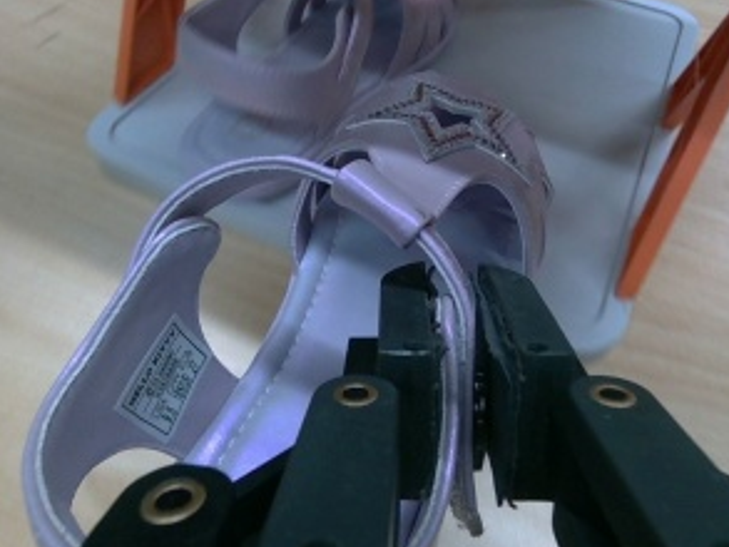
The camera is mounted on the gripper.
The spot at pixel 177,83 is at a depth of 26.8 centimeters.
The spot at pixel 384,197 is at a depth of 9.0 centimeters.
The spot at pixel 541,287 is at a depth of 19.9 centimeters.
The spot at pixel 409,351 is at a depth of 7.5 centimeters.
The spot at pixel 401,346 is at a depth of 7.5 centimeters.
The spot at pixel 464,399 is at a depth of 8.3 centimeters.
